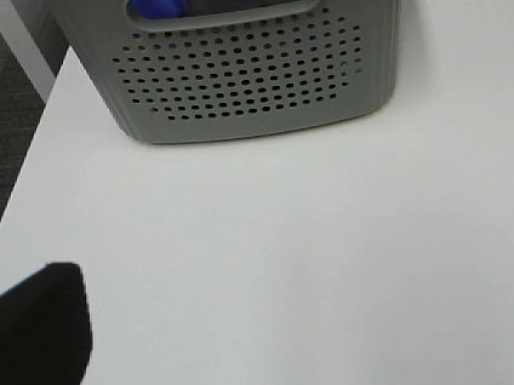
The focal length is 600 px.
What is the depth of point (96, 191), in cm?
45.9
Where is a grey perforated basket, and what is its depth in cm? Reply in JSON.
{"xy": [304, 63], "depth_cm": 42.0}
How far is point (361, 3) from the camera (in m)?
0.390
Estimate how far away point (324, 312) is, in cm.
37.9
